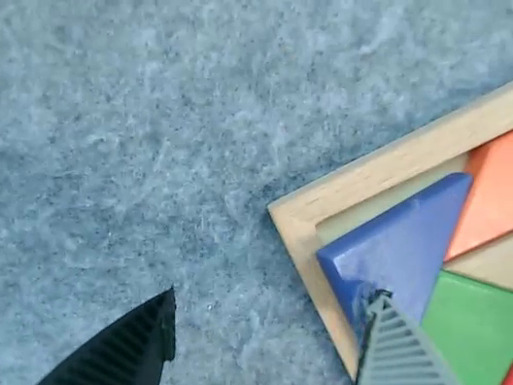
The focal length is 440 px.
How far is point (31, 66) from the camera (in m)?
0.121
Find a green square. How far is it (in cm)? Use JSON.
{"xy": [468, 316], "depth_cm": 12.8}
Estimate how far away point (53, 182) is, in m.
0.129
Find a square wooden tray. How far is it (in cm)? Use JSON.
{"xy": [393, 172], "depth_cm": 12.0}
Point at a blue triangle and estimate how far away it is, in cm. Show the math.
Position in the image: (394, 252)
Edge pixels: (388, 210), (432, 288)
Apparent span = √((432 − 388)² + (288 − 210)²) = 90 px
True span ≈ 2.6 cm
Depth = focal length × true span / apparent span = 440 × 2.6 / 90 = 12.7 cm
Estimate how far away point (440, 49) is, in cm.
11.9
